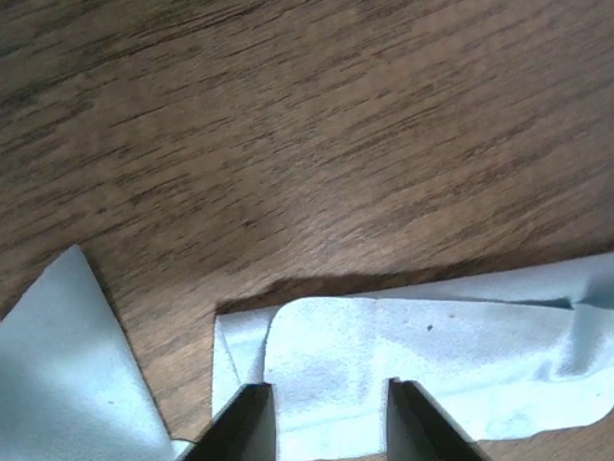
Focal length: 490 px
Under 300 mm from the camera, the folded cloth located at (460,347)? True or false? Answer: True.
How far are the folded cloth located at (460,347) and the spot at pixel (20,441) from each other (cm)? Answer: 11.4 cm.
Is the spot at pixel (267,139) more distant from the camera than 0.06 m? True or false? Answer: True.
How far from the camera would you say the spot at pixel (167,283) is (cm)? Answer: 12.7 cm.
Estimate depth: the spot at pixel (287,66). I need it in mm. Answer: 121 mm.
